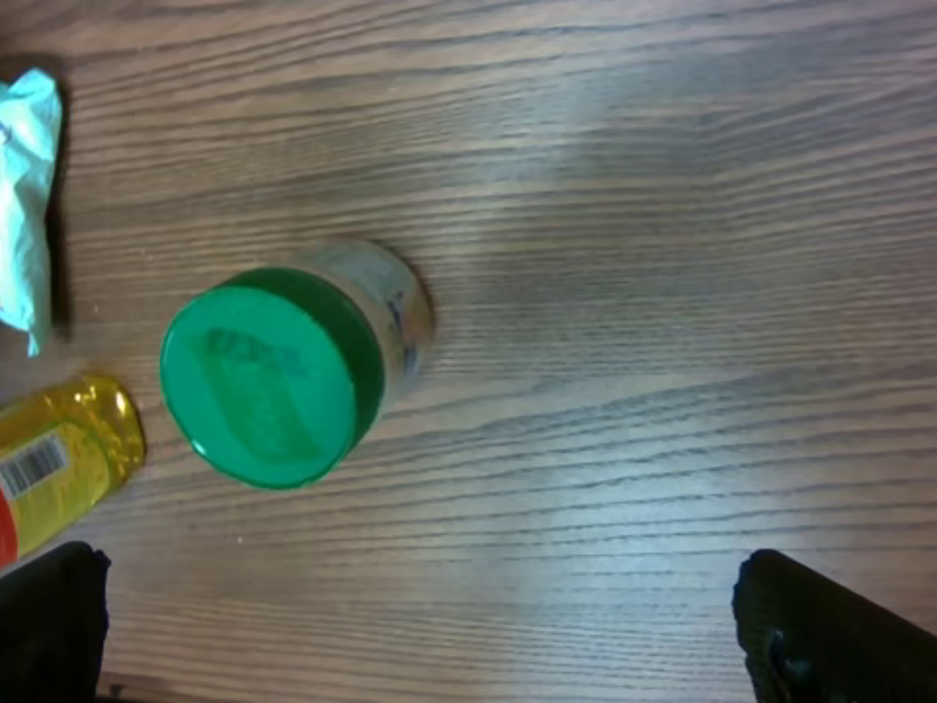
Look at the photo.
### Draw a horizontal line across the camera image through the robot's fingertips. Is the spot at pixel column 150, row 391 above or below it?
above

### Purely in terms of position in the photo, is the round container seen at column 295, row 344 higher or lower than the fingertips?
higher

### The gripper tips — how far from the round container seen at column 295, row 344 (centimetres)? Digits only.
9.8

